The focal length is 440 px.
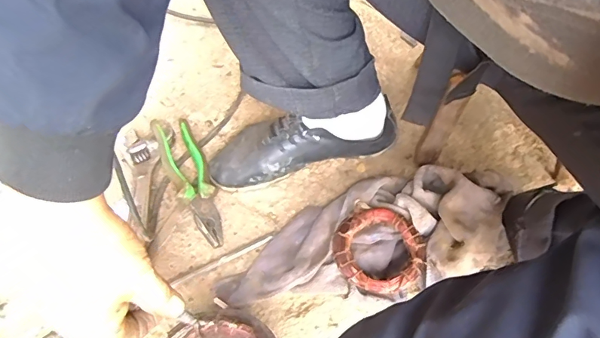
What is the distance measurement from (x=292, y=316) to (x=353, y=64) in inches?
11.91

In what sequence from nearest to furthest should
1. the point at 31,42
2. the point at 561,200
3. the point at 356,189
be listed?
the point at 31,42, the point at 561,200, the point at 356,189

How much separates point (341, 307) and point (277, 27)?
33.0cm

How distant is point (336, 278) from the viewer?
52.7cm

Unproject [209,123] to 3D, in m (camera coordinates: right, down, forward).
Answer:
(-0.137, -0.069, 0.660)

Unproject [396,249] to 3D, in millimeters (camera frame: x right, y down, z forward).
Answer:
(123, 102, 556)

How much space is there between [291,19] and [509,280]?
330 mm

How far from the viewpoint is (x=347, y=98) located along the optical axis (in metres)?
0.507

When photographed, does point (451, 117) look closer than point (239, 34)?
No

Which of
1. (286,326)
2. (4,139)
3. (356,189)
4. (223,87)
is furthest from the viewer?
(223,87)

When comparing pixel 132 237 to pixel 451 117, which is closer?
pixel 132 237

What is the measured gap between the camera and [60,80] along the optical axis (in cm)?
22.4

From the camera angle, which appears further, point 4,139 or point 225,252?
point 225,252

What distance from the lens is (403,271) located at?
1.680 feet

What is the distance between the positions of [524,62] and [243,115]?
45.4 centimetres

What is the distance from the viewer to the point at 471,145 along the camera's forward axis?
654 millimetres

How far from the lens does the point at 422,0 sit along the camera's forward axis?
40.7cm

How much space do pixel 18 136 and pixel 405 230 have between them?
41.9 centimetres

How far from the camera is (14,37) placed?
210 mm

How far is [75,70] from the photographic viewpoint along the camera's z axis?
227mm

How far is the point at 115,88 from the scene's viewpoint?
0.808 ft

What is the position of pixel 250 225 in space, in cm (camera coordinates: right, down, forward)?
(-6.5, 7.5, 57.7)

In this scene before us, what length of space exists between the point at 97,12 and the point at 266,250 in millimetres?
373
